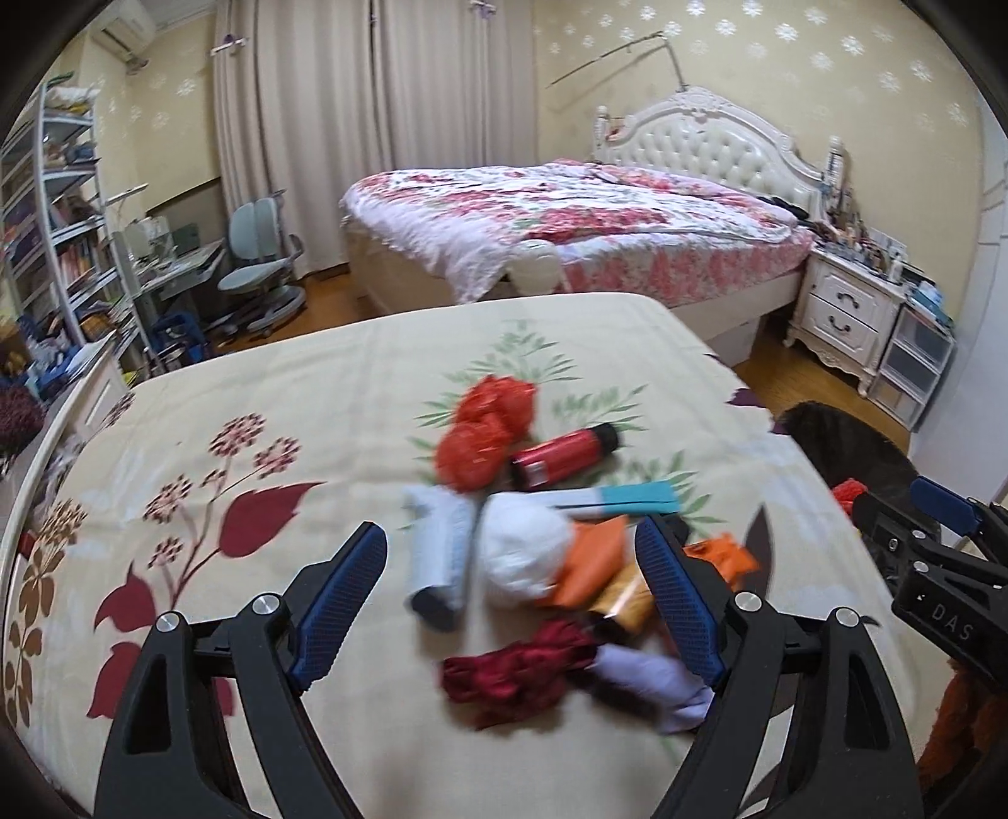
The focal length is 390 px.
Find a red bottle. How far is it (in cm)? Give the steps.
Location: (537, 467)
Endpoints: (558, 438), (571, 474)
Size in the image = √((571 − 558)² + (474 − 438)²) = 38 px
Physical size ≈ 2.2 cm
Depth = focal length × physical size ÷ size in the image = 390 × 2.2 ÷ 38 = 22.6 cm
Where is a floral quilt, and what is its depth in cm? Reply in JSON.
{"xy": [666, 237], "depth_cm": 81.1}
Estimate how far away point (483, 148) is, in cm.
251.2
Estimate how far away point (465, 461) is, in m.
0.203
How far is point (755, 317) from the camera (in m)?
1.325
